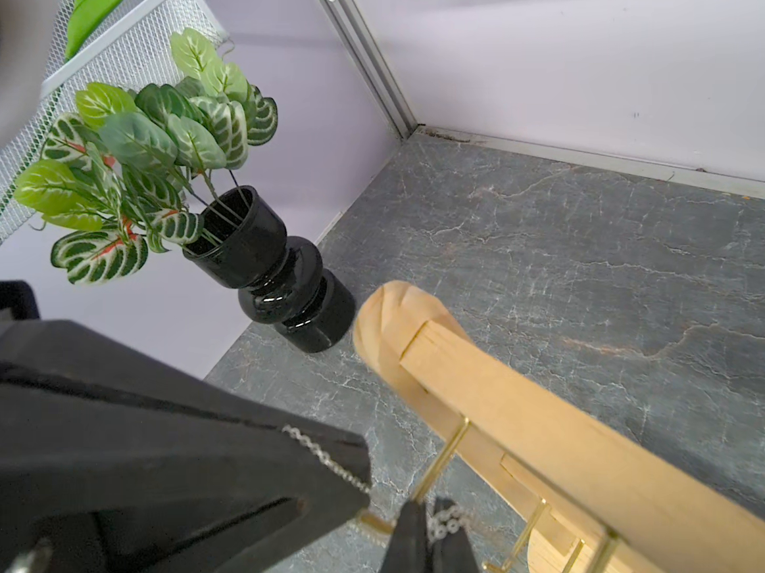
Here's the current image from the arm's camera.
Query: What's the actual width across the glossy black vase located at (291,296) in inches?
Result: 4 in
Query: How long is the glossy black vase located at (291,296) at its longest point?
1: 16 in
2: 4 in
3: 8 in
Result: 3: 8 in
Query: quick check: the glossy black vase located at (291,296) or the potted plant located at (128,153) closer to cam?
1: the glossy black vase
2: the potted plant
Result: 2: the potted plant
